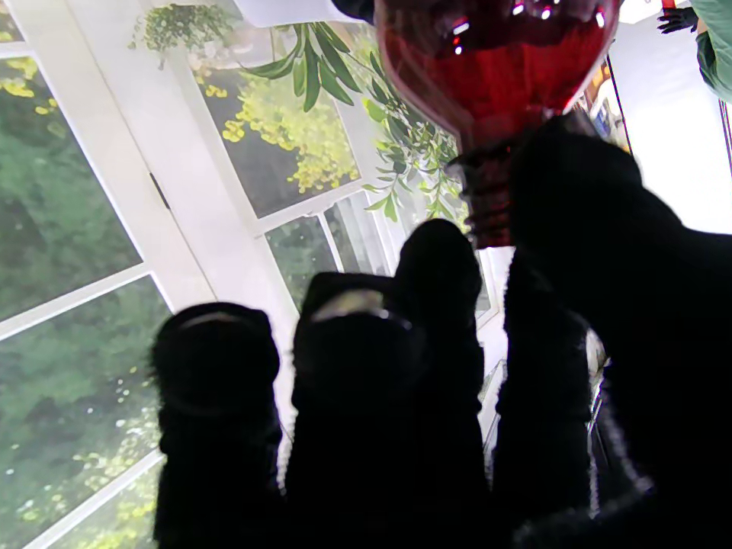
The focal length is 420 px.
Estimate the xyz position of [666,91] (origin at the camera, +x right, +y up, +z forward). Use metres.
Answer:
(1.913, 1.169, 2.480)

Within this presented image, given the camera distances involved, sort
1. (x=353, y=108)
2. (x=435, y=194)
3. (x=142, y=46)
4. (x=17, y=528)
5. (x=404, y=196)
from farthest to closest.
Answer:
1. (x=435, y=194)
2. (x=404, y=196)
3. (x=353, y=108)
4. (x=142, y=46)
5. (x=17, y=528)

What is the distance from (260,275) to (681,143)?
10.450ft

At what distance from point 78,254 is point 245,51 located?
30.4cm

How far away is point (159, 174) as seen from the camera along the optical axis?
0.447 m

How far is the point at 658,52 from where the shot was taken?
239.0 cm

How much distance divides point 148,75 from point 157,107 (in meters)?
0.032

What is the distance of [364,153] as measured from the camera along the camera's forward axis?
2.186 ft

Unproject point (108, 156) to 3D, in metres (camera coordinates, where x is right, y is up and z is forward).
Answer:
(-0.244, 0.112, 0.414)

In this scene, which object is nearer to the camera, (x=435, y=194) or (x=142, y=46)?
(x=142, y=46)

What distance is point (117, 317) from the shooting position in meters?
0.417

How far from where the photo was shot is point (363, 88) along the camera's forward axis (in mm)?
671

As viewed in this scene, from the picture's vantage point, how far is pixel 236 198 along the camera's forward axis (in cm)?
51.0

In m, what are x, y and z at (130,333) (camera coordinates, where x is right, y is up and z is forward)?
(-0.228, -0.057, 0.424)

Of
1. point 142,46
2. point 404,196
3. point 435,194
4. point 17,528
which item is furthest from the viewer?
point 435,194

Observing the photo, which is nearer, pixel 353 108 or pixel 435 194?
pixel 353 108

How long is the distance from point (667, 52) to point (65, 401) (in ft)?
10.645

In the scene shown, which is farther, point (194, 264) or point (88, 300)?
point (194, 264)

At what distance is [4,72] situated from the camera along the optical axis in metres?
0.363

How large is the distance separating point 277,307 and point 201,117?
24.1 centimetres

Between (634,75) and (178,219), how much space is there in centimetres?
304.5

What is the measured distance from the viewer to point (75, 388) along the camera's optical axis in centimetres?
39.1

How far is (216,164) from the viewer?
0.493m
